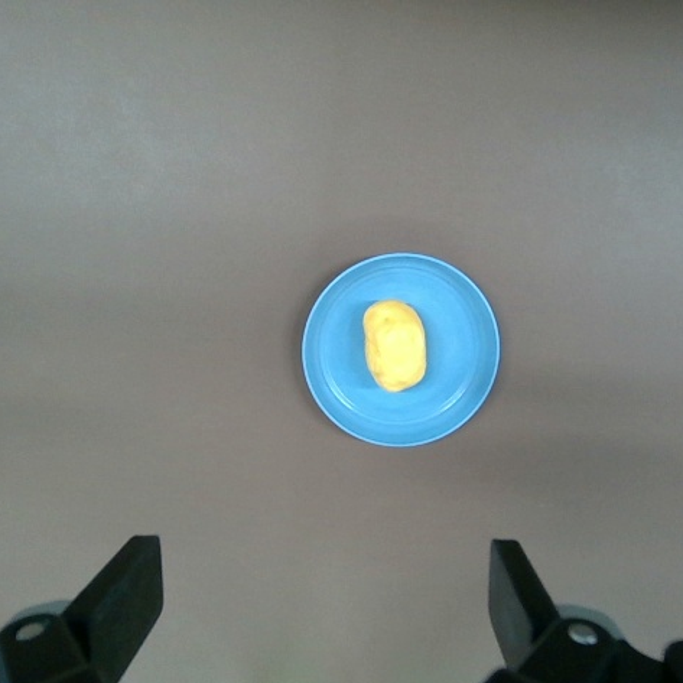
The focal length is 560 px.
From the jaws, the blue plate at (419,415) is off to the right as seen in the photo.
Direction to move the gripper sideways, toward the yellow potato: right.
